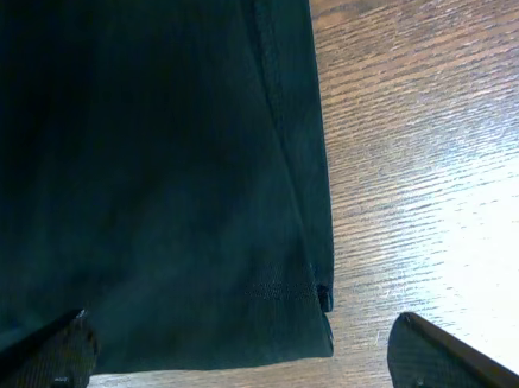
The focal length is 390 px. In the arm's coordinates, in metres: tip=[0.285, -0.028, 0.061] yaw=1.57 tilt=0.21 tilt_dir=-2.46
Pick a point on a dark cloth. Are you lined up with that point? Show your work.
Dark cloth: at (95, 159)
Spot straight below the gripper: (264, 230)
Offset right in the image ≈ -0.073 m
Offset up in the image ≈ 0.028 m
Image right, in the arm's axes = (cos(yaw), sin(yaw)) = (cos(1.57), sin(1.57)) = (0.001, 1.000)
Image up, in the arm's axes = (-sin(yaw), cos(yaw)) = (-1.000, 0.001)
Move = offset right × image right + offset up × image up = -0.073 × (0.001, 1.000) + 0.028 × (-1.000, 0.001) = (-0.028, -0.073) m
Goal = tip + move = (0.285, -0.028) + (-0.028, -0.073) = (0.257, -0.101) m
Distance to move = √((-0.028)² + (-0.073)²) = 0.078 m
Lined up (within 0.02 m)? 0.078 ≥ 0.02, so no
